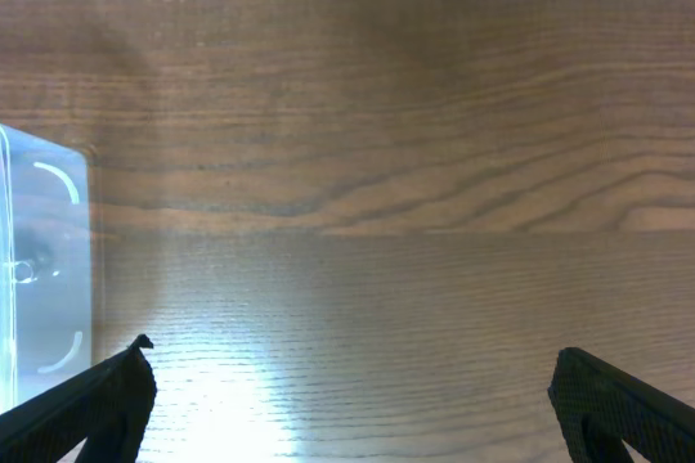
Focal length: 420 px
fingertips → the container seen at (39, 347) (metres): 0.295
